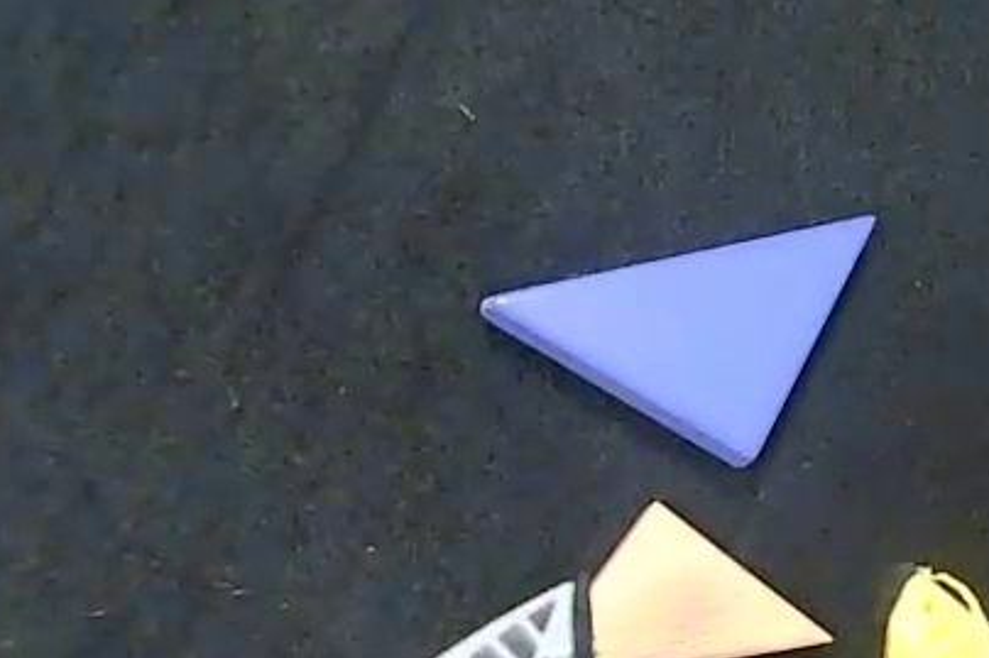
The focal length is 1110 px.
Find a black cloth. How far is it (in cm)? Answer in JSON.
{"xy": [187, 172], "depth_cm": 17.0}
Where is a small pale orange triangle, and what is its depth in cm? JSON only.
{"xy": [689, 607], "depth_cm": 17.5}
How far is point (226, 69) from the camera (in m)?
0.175
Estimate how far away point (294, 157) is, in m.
0.175
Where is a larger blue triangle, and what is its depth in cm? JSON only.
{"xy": [689, 331], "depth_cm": 17.8}
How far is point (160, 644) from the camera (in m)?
0.156
